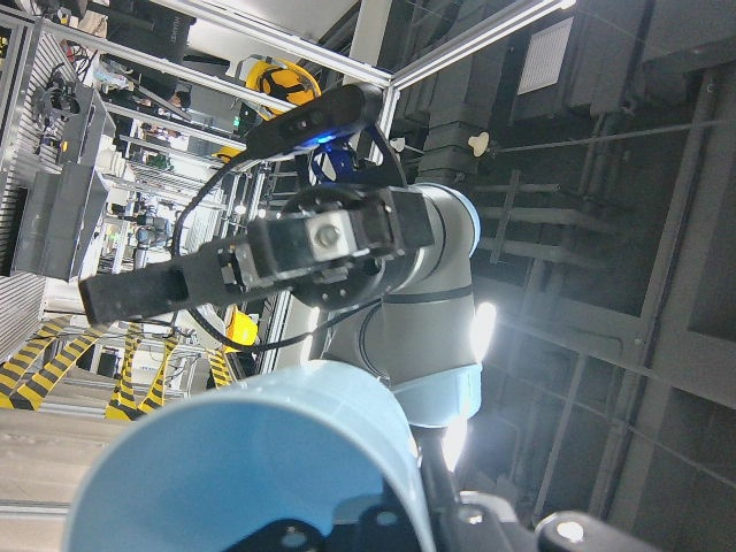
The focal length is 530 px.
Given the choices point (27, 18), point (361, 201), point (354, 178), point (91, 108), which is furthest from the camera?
point (91, 108)

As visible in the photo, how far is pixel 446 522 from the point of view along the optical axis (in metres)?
0.11

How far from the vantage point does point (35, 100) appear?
5.454 ft

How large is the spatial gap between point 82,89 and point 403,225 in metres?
2.07

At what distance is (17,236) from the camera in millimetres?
1668

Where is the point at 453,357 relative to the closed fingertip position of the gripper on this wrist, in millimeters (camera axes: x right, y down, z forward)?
(55, 7, 273)

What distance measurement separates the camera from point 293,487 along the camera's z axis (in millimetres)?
199

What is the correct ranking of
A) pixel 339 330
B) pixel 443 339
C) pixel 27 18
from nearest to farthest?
pixel 443 339
pixel 339 330
pixel 27 18

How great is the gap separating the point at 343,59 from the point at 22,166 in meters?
1.11

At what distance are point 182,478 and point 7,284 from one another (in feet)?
6.50

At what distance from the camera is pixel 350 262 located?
30.6cm

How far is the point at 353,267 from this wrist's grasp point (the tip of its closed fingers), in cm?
17.2

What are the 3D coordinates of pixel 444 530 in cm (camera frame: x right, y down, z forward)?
(1.5, 5.1, 10.8)

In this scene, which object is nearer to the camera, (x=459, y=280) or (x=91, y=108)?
(x=459, y=280)

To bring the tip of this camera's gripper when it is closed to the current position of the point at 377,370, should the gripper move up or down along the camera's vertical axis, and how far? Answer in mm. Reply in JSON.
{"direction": "down", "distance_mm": 27}

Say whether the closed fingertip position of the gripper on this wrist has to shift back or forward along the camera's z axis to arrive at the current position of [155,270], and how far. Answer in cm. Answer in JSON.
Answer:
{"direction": "forward", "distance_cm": 11.9}

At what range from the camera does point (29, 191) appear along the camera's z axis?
1714mm

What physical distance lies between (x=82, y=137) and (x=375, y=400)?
2.17 metres

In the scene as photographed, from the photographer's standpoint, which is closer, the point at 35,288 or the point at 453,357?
the point at 453,357

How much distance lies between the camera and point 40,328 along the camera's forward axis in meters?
2.28

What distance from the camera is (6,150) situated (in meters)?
1.51

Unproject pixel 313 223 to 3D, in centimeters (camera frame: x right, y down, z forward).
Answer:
(-2.9, -2.7, 26.5)

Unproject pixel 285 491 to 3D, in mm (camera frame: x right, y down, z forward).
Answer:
(-32, 79, 198)

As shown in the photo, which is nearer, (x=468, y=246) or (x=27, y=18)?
(x=468, y=246)

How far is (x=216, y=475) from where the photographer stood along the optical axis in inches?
6.75

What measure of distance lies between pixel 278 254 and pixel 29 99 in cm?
175.9

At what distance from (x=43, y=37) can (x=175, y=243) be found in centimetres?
173.0
